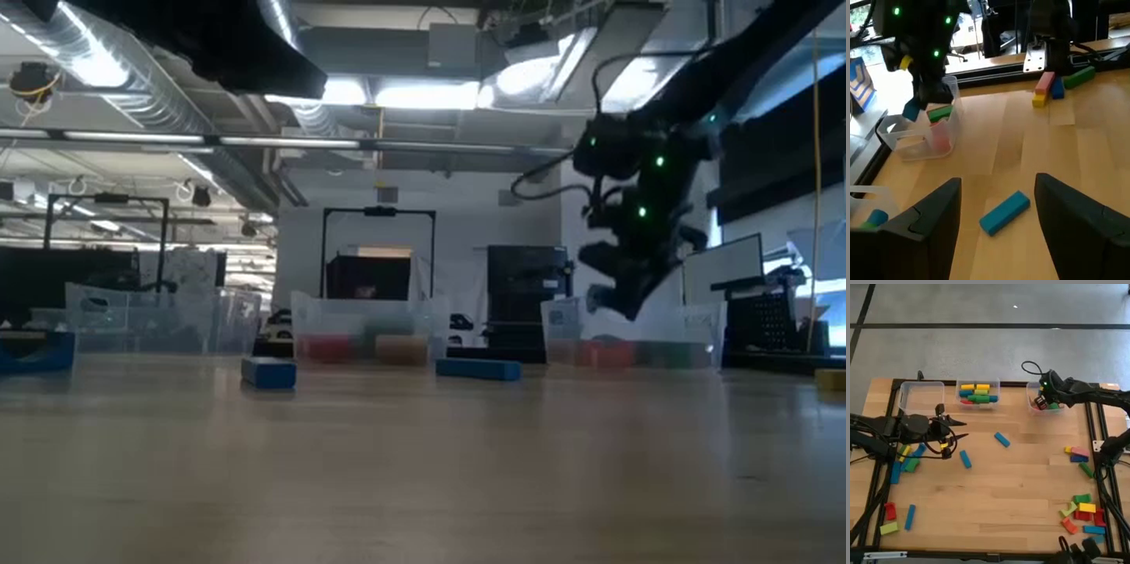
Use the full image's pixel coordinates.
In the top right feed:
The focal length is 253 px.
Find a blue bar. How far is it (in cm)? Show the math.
Pixel: (1005, 213)
Edges: (983, 229), (1026, 196)
Size in the image = sqrt((1026 - 983)^2 + (229 - 196)^2) = 54 px
Actual size ≈ 7.7 cm
Depth = focal length * actual size / size in the image = 253 * 7.7 / 54 = 36.1 cm
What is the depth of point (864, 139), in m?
2.332
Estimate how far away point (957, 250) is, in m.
0.344
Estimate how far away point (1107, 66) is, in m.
0.568
